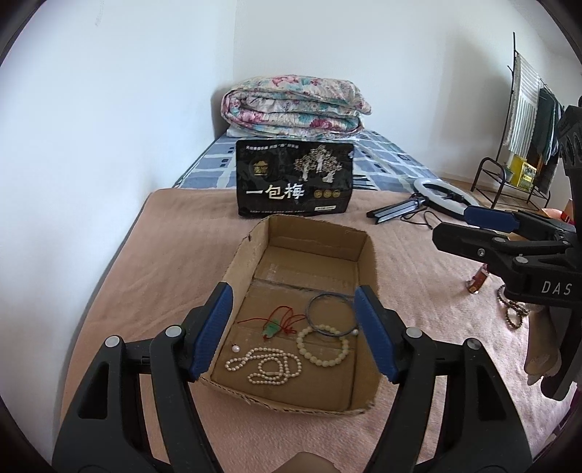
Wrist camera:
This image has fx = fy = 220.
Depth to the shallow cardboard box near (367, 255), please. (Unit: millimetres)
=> ~311 millimetres.
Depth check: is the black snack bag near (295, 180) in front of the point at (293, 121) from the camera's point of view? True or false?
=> True.
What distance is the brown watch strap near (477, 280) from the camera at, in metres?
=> ~0.279 metres.
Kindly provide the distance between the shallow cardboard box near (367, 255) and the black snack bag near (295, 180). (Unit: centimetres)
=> ~20.2 centimetres.
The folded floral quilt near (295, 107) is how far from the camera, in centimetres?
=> ~96.2 centimetres.
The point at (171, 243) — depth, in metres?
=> ~0.362 metres.
